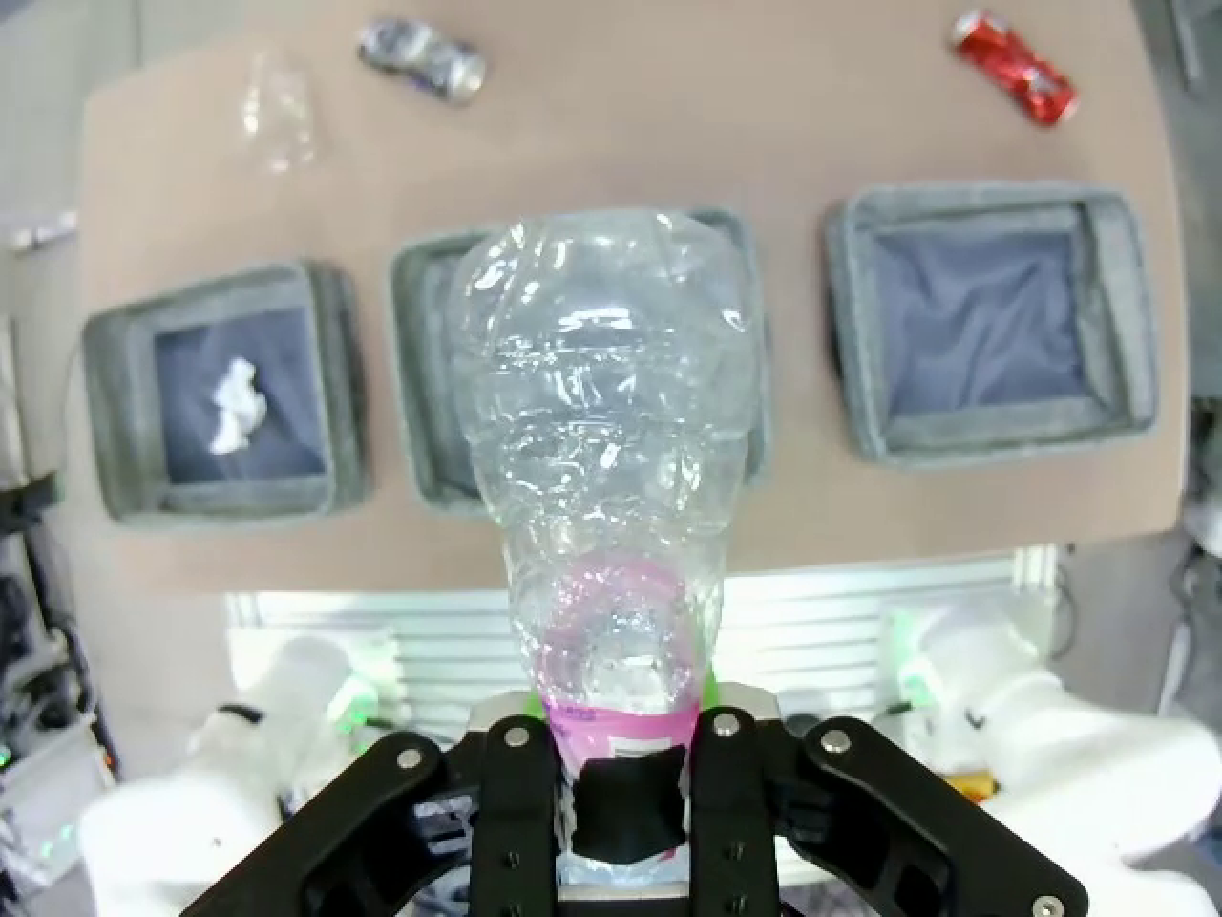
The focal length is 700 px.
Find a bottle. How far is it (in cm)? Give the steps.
Position in the image: (604, 329)
Endpoints: (568, 214), (698, 709)
Apparent size = √((698 - 568)² + (709 - 214)²) = 512 px
Actual size ≈ 8.4 cm
Distance from the camera = focal length × actual size / apparent size = 700 × 8.4 / 512 = 11.5 cm
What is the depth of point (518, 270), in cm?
11.0
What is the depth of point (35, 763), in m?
1.516
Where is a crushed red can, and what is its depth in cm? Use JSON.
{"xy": [986, 39], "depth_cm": 46.6}
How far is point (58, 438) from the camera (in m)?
1.595
